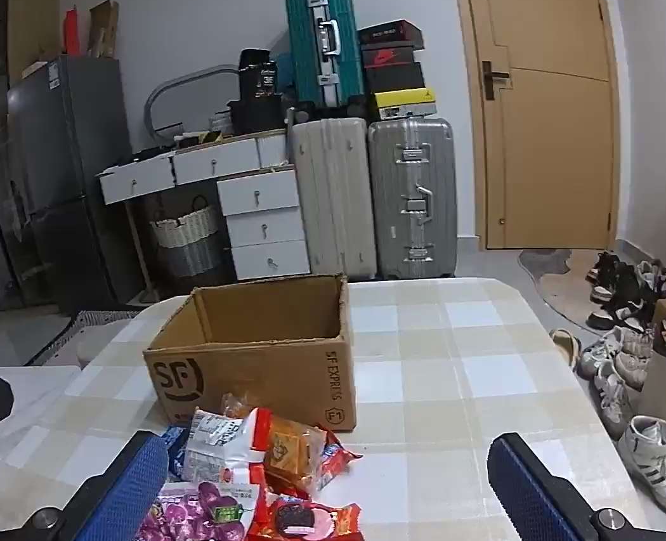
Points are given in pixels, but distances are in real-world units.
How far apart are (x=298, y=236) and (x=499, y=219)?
135.0 centimetres

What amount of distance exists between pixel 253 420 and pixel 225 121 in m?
2.010

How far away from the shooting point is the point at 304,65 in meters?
1.714

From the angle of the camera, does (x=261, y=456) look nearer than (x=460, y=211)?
Yes

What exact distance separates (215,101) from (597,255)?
274.4 centimetres

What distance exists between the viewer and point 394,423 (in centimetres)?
41.0

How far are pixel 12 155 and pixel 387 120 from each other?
8.078 feet

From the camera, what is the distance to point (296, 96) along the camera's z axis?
6.067 feet

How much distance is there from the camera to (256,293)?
533 mm

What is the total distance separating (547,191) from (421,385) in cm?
247.3

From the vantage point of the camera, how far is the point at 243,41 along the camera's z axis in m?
2.087

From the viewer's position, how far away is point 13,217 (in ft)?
6.959

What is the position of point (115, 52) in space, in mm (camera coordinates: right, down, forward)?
(-1498, -1616, 2138)

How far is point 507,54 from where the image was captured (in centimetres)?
208.2

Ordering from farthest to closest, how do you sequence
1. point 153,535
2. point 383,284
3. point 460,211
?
point 460,211, point 383,284, point 153,535

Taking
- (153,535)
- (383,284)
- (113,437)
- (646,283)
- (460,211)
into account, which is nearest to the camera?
(153,535)

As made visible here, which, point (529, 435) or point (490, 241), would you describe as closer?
point (529, 435)

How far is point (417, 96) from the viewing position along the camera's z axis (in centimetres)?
176.1

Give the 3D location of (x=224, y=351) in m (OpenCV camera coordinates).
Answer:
(-0.110, 0.080, 0.378)

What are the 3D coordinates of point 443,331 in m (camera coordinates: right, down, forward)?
(0.172, 0.092, 0.586)

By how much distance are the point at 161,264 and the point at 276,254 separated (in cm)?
75.5

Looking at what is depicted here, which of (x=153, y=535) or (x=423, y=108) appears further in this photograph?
(x=423, y=108)

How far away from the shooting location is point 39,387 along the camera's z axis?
0.686m
